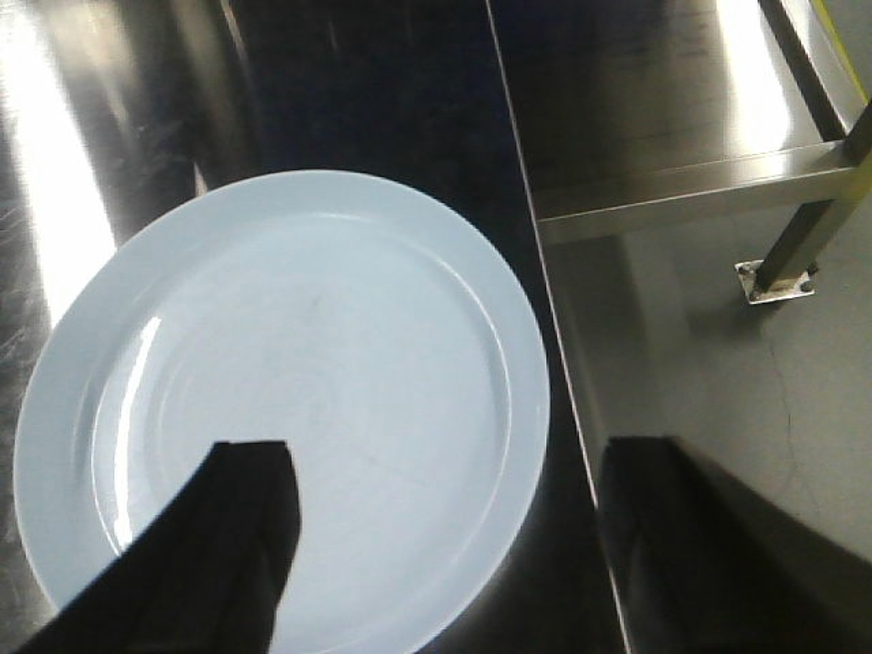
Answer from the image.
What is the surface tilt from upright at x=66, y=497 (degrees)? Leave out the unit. 41
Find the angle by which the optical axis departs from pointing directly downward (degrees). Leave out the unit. 24
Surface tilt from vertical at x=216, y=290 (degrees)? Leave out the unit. 85
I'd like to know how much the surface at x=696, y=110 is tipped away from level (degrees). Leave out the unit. 4
